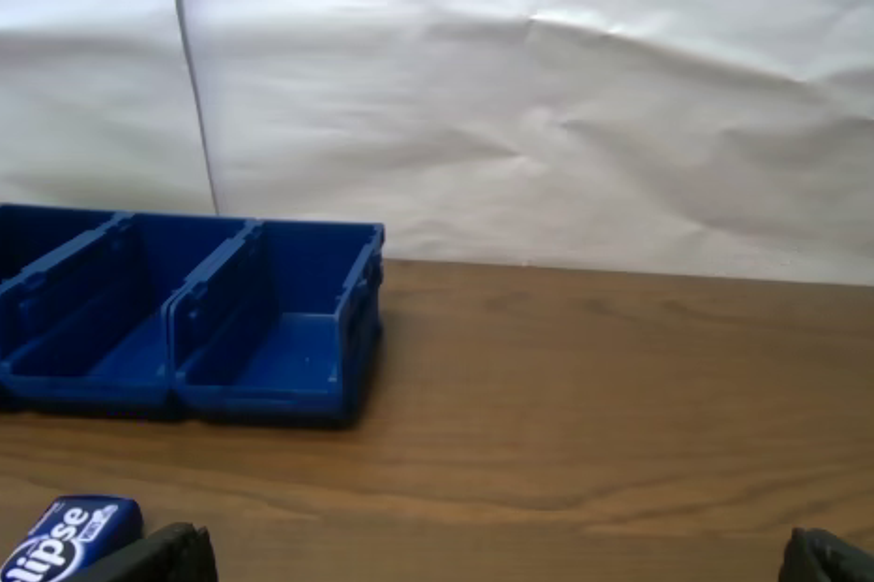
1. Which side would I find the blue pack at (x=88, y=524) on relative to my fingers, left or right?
Left
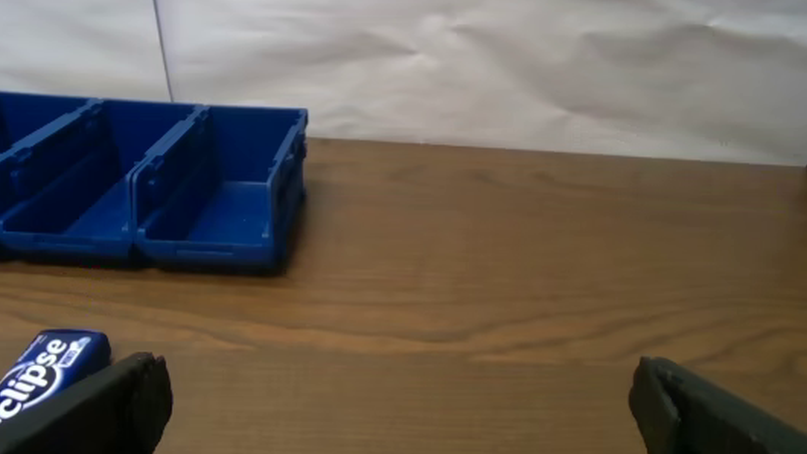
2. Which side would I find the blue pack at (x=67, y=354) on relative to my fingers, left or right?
Left
